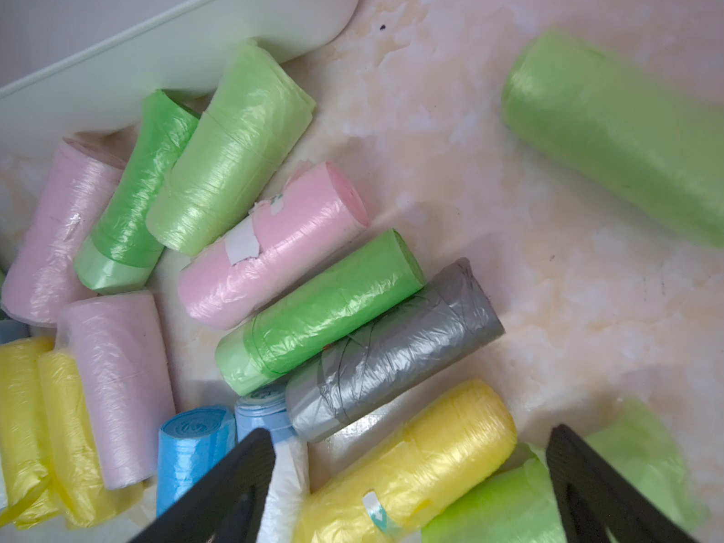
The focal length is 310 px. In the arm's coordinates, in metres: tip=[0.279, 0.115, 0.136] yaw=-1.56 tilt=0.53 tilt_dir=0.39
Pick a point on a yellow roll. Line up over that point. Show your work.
Yellow roll: pixel (397, 470)
Spot straight below the gripper: (438, 366)
Offset right in the picture ≈ -0.023 m
Offset up in the picture ≈ -0.056 m
Picture right, in the arm's axes = (cos(yaw), sin(yaw)) = (cos(-1.56), sin(-1.56)) = (0.011, -1.000)
Picture up, in the arm's axes = (-sin(yaw), cos(yaw)) = (1.000, 0.011)
Move = offset right * picture right + offset up * picture up = -0.023 * (0.011, -1.000) + (-0.056) * (1.000, 0.011) = (-0.056, 0.022) m
New position = tip + move = (0.279, 0.115) + (-0.056, 0.022) = (0.223, 0.137) m
Length of the move = sqrt((-0.056)^2 + 0.022^2) = 0.060 m
Lined up before moving (within 0.02 m)? 0.060 >= 0.02, so no
